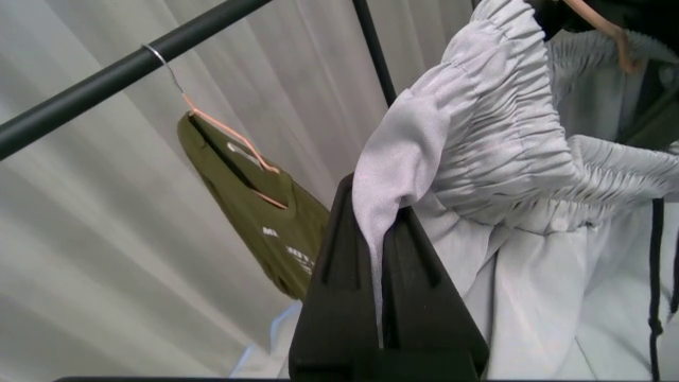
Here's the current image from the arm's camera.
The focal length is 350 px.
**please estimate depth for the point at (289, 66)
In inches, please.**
~43.0 in

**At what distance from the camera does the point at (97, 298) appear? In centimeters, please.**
~97.4 cm

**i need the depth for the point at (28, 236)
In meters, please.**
~0.823 m

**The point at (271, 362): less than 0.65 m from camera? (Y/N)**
N

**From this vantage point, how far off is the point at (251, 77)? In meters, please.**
~1.032 m

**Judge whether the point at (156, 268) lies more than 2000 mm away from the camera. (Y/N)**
N

